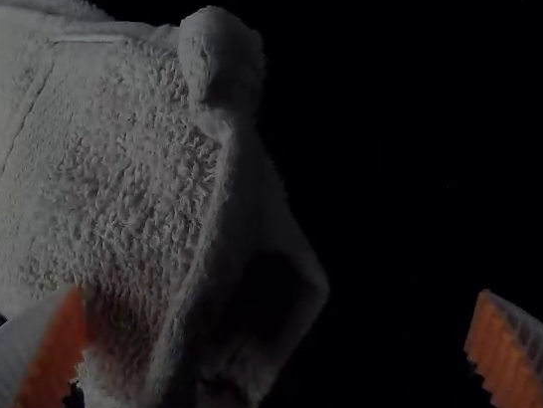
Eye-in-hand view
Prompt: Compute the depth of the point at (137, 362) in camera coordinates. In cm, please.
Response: It's 11.9 centimetres away.

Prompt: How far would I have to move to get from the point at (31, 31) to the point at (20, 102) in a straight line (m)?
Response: Just about 0.021 metres.

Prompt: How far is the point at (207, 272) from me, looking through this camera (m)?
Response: Maybe 0.115 metres.

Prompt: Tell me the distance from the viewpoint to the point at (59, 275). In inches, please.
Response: The depth is 5.1 inches.

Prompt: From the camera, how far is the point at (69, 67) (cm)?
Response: Close to 13.3 centimetres.

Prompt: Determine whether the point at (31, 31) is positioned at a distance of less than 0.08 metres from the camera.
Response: No.

